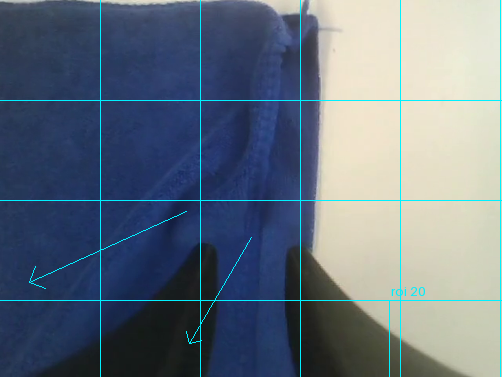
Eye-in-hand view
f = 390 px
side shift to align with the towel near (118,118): 6.1 centimetres left
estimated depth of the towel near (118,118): 18.3 centimetres
